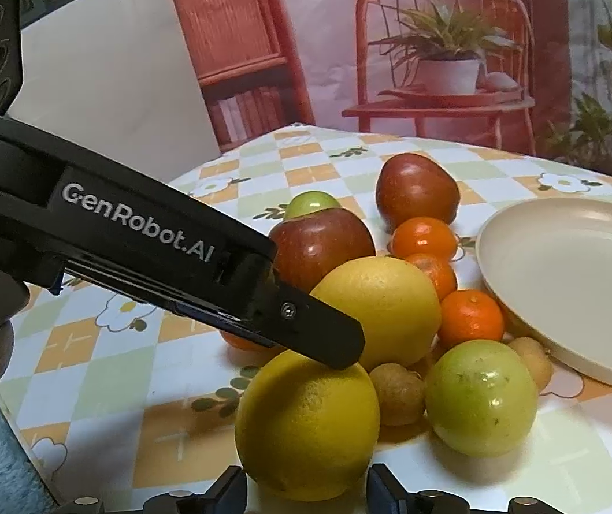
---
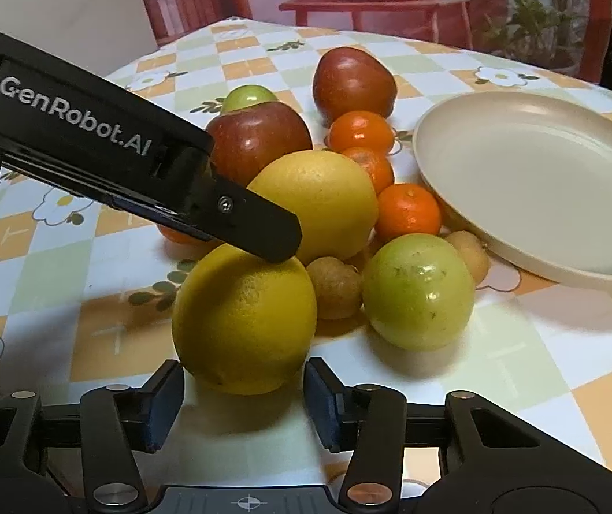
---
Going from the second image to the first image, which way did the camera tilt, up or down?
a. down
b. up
b

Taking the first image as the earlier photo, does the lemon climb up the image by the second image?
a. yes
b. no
a

